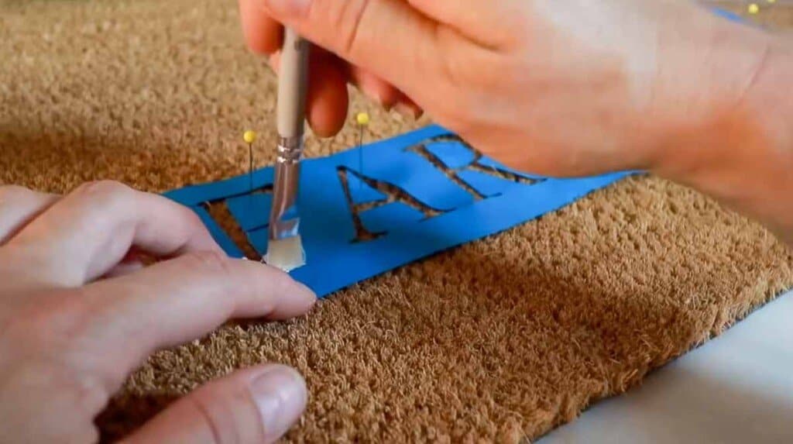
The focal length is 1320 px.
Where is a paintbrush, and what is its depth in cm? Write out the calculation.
Pixel: (290, 157)
Edge pixels: (283, 269), (294, 33)
Size in the image = √((294 − 283)² + (269 − 33)²) = 236 px
Real size ≈ 8.3 cm
Depth = focal length × real size / size in the image = 1320 × 8.3 / 236 = 46.4 cm
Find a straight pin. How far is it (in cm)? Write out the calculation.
Pixel: (361, 129)
Edge pixels: (359, 189), (362, 112)
Size in the image = √((362 − 359)² + (189 − 112)²) = 77 px
Real size ≈ 3.2 cm
Depth = focal length × real size / size in the image = 1320 × 3.2 / 77 = 54.9 cm
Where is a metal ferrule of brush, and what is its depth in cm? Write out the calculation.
Pixel: (286, 189)
Edge pixels: (281, 239), (291, 137)
Size in the image = √((291 − 281)² + (239 − 137)²) = 102 px
Real size ≈ 3.6 cm
Depth = focal length × real size / size in the image = 1320 × 3.6 / 102 = 46.6 cm
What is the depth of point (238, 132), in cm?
55.0
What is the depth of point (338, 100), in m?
0.463
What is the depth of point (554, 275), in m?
0.473
